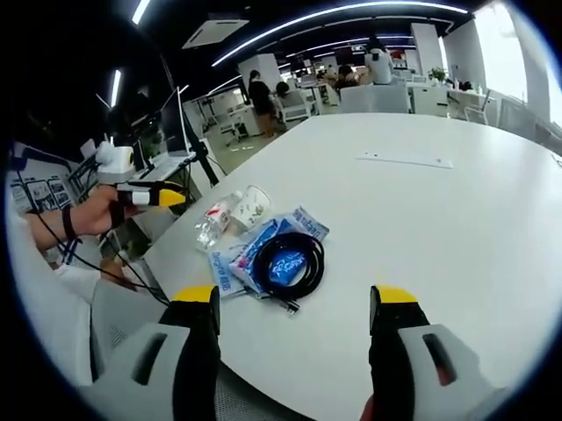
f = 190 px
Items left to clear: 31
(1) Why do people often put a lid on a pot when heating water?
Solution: A lid traps heat, so the water boils sooner.
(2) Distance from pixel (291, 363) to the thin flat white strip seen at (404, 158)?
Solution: Approximately 53.9 cm
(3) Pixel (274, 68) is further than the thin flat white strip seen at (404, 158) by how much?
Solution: Approximately 326.7 cm
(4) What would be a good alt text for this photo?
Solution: Yellow-tipped grippers reach toward a small pile of items on a white table in a busy office.
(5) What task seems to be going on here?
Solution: Someone seems to be using hand-held grippers to tidy or sort items on a white table.
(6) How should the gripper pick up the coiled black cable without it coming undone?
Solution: Grip several loops together.
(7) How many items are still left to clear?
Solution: There are 31 items left to clear.
